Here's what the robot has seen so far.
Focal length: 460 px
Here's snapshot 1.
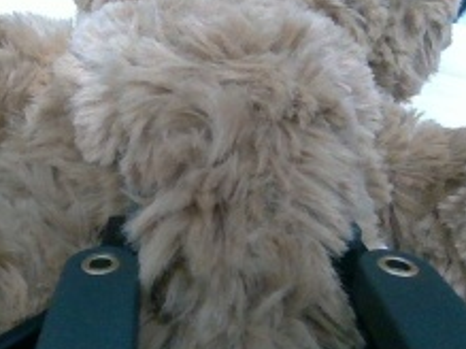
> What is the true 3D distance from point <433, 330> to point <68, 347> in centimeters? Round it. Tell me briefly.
Best guess: 4 centimeters.
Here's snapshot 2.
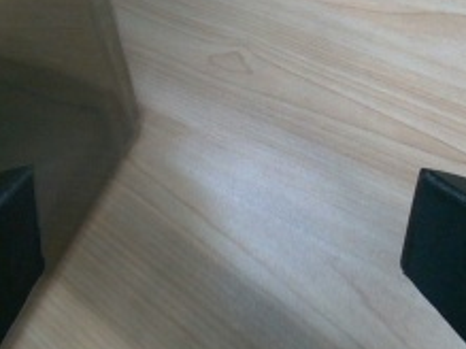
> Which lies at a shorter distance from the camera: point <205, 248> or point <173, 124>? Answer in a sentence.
Point <205, 248> is in front.
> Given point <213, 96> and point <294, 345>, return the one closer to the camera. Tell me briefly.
Looks like point <294, 345>.
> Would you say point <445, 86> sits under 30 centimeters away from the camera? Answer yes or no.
yes
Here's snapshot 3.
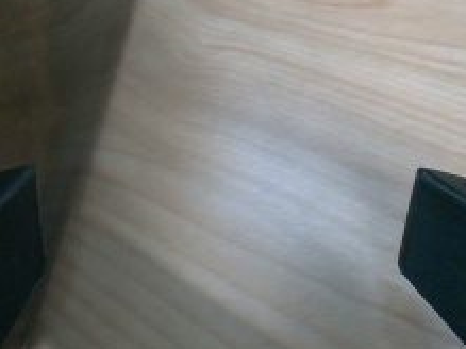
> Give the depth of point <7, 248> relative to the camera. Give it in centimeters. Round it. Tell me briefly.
8 centimeters.
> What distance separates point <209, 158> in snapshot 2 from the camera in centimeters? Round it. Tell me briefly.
Somewhere near 18 centimeters.
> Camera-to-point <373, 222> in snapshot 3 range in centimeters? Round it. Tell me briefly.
13 centimeters from the camera.
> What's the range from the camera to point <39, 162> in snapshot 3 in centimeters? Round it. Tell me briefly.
16 centimeters.
